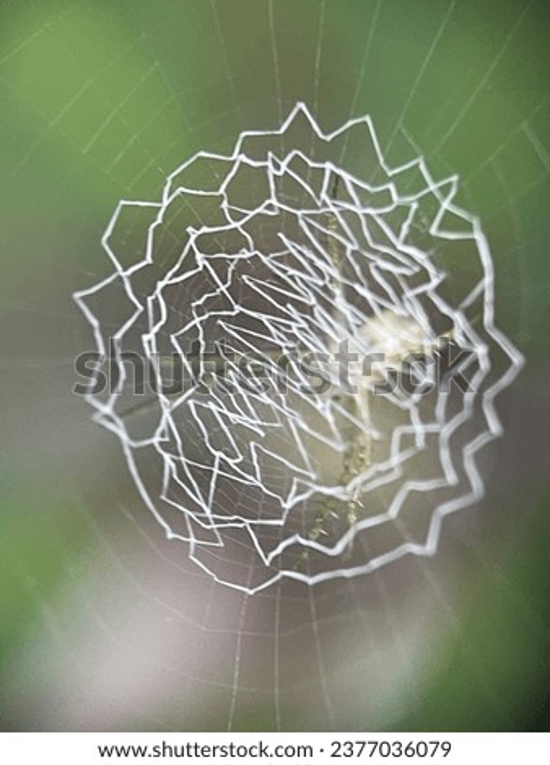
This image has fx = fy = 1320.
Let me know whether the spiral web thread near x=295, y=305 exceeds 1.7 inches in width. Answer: no
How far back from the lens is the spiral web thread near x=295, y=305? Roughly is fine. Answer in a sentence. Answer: The camera is separated from the spiral web thread near x=295, y=305 by 8 centimeters.
